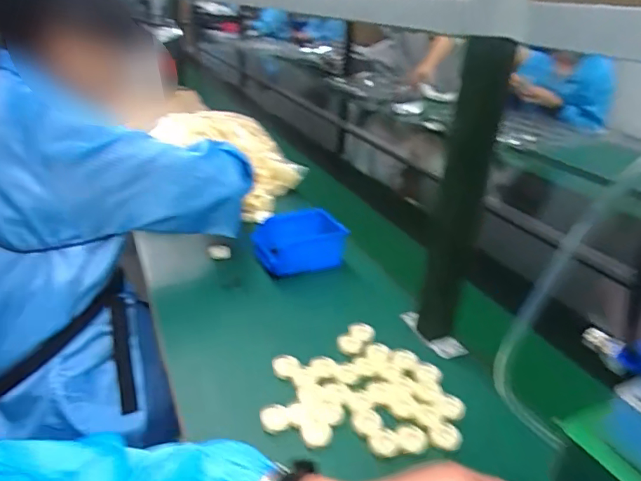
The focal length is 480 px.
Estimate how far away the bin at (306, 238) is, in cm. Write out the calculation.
Opposite edges: (253, 250), (349, 233)
Actual size ≈ 17.2 cm
Size in pixels = √((349 − 253)² + (250 − 233)²) = 97 px
Depth = focal length × actual size / size in pixels = 480 × 17.2 / 97 = 85.1 cm
